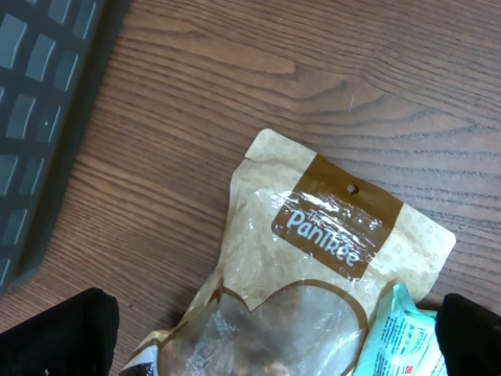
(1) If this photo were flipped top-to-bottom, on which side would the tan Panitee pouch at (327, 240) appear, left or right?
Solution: right
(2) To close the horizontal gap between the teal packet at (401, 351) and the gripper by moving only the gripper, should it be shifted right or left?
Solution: right
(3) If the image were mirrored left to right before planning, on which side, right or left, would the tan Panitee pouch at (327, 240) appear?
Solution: left
